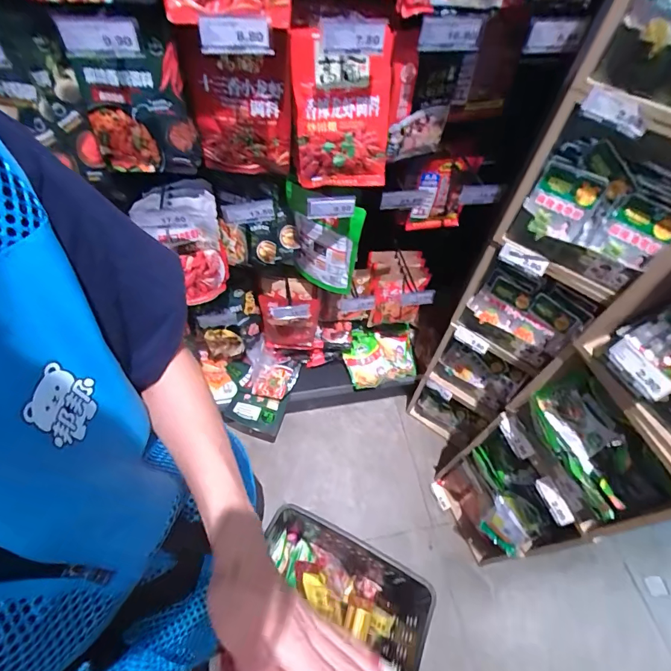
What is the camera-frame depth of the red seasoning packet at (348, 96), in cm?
75.7
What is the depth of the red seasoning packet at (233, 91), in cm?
77.6
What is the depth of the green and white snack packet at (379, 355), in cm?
153.3
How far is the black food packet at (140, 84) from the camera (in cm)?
73.6
